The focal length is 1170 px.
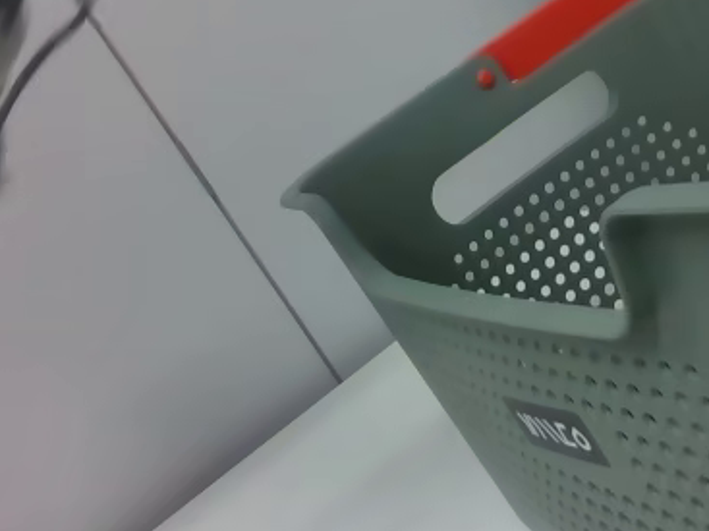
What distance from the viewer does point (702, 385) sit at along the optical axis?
0.924 ft

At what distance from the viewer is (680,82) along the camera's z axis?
570mm

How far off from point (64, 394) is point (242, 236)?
16.8 cm

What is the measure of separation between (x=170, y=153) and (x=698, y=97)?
1.377 feet

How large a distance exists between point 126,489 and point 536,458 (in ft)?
1.661

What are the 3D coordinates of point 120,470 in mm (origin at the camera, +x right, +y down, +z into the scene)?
(-167, 148, 865)

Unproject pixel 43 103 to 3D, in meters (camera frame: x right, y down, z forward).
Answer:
(-0.210, -0.111, 0.830)

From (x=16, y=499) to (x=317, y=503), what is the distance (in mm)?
242

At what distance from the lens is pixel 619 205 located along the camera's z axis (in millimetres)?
250

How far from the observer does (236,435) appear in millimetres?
897

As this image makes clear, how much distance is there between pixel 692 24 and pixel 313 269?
1.375 ft

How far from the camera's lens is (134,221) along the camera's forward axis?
85.7cm

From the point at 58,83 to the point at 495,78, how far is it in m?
0.385

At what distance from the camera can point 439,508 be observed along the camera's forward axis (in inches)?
24.29

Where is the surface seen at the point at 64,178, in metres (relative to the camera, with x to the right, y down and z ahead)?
(-0.199, -0.060, 0.838)

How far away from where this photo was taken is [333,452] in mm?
774

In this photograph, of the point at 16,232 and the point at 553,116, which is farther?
the point at 553,116

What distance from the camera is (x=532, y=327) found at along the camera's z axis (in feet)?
1.063

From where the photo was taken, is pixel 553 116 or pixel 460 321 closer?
pixel 460 321

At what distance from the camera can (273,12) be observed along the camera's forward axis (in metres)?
0.882

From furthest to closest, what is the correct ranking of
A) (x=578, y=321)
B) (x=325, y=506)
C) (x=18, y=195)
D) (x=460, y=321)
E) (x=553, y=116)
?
(x=553, y=116) → (x=18, y=195) → (x=325, y=506) → (x=460, y=321) → (x=578, y=321)

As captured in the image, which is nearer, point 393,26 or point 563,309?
point 563,309

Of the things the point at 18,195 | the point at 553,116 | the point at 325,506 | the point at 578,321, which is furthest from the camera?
the point at 553,116
